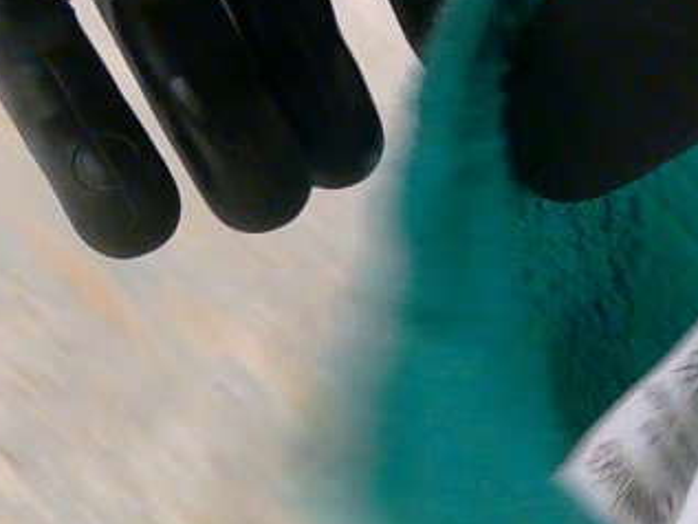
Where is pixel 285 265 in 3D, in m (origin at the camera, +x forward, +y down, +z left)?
(0.523, 0.002, 0.038)

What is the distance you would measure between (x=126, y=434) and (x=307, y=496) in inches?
4.55

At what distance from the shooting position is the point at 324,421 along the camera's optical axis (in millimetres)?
503

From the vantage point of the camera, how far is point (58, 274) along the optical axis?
0.54 meters

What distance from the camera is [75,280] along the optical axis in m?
0.54

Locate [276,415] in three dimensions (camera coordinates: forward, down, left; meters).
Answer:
(0.508, 0.089, 0.042)

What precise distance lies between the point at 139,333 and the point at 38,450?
0.09 m

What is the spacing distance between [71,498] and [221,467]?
0.09 m

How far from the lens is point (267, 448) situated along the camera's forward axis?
50.6 centimetres

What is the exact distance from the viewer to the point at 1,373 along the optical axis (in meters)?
0.54

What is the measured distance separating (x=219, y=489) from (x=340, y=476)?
72 millimetres

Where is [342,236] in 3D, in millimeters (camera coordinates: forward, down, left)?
(520, -15, 4)

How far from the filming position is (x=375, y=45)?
53.7cm

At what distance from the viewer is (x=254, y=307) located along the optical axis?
0.52 meters

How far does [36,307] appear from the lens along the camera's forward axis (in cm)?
54.3

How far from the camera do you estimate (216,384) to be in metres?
0.52
